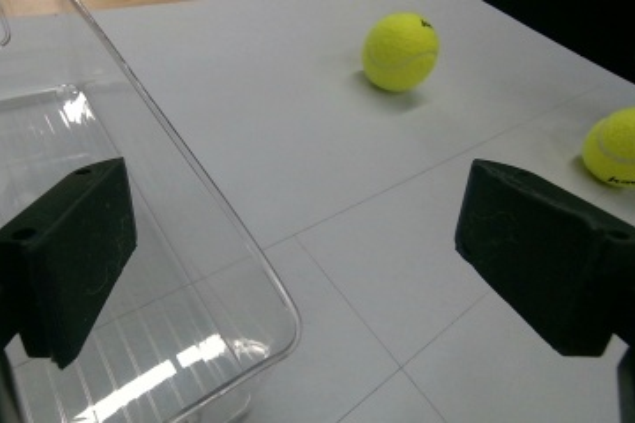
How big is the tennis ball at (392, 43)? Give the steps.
Real span ≈ 6.3 cm
Endpoints: (374, 25), (425, 77)
Apparent span = √((425 - 374)² + (77 - 25)²) = 73 px
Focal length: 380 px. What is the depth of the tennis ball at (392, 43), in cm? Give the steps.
Depth = focal length × real span / apparent span = 380 × 6.3 / 73 = 32.8 cm
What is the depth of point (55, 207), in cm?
7.3
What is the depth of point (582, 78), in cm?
48.2
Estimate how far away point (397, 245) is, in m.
0.24
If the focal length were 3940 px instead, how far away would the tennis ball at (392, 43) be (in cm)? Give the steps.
Depth = focal length × real span / apparent span = 3940 × 6.3 / 73 = 340.0 cm
